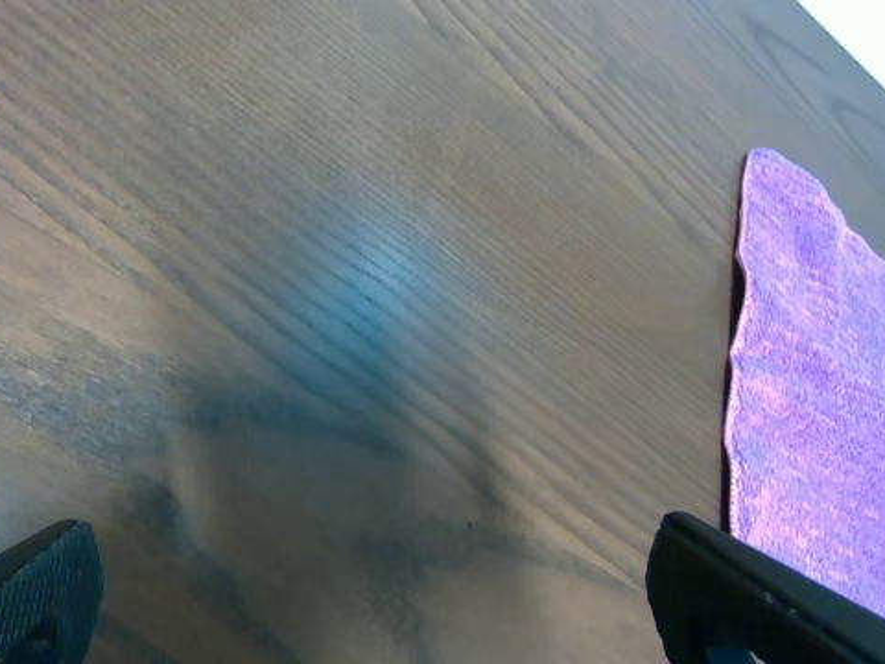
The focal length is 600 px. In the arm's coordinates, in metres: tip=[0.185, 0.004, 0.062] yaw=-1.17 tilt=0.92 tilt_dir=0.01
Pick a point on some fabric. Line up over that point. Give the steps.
Fabric: at (836, 423)
Going straight down, the gripper lands at: (227, 552)
Offset right in the picture ≈ 0.314 m
Offset up in the picture ≈ 0.069 m
Picture right, in the arm's axes = (cos(yaw), sin(yaw)) = (cos(-1.17), sin(-1.17)) = (0.390, -0.921)
Picture up, in the arm's axes = (-sin(yaw), cos(yaw)) = (0.921, 0.390)
Move = offset right × picture right + offset up × picture up = 0.314 × (0.390, -0.921) + 0.069 × (0.921, 0.390) = (0.186, -0.262) m
Goal = tip + move = (0.185, 0.004) + (0.186, -0.262) = (0.371, -0.258) m
Length of the move = √(0.186² + (-0.262)²) = 0.321 m
Lined up before the move (within 0.02 m)? 0.321 ≥ 0.02, so no
